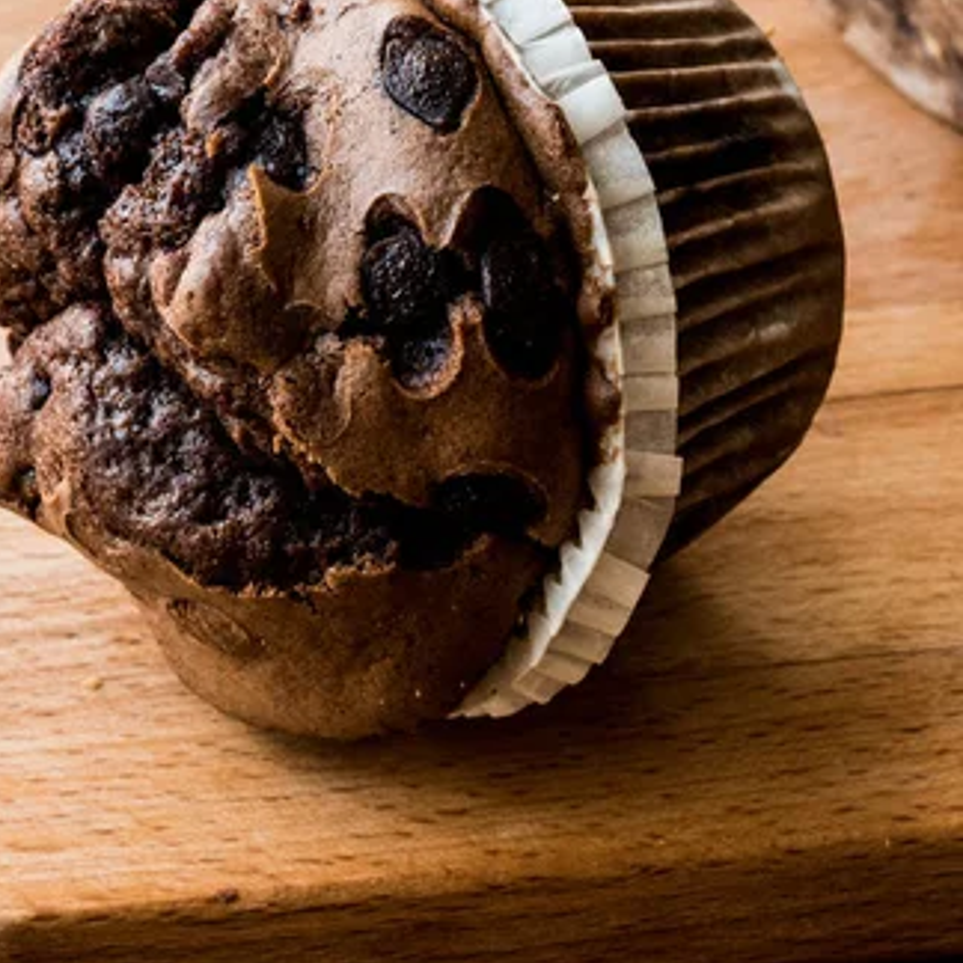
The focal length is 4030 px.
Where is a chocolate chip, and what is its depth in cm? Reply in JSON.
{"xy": [521, 304], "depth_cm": 32.9}
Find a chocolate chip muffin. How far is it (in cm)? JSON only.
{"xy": [384, 298], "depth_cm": 32.9}
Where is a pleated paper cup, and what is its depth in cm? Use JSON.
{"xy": [652, 221], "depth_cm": 33.1}
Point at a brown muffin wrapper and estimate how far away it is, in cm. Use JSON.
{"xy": [717, 209], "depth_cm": 34.5}
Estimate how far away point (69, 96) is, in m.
0.344
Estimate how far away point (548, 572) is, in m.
0.342
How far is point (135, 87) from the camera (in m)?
0.342
